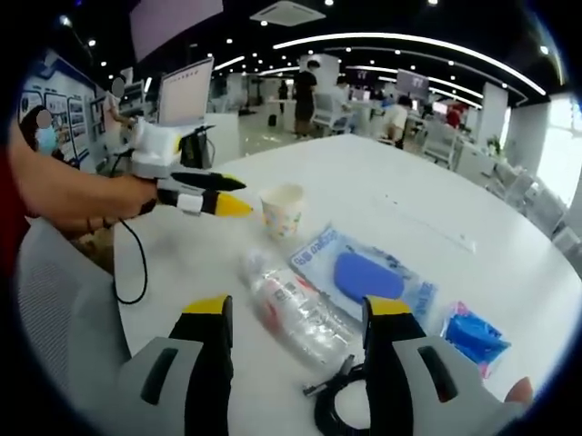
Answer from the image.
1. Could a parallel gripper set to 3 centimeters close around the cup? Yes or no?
no
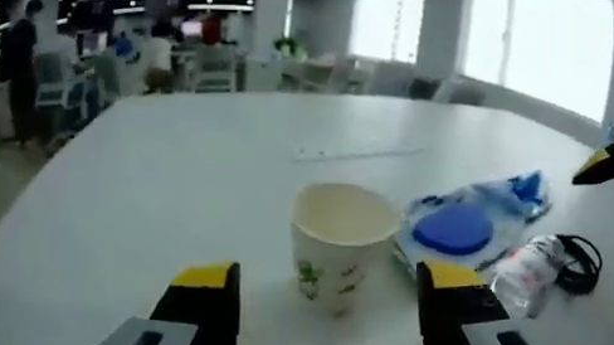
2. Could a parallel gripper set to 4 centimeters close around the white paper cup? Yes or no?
no
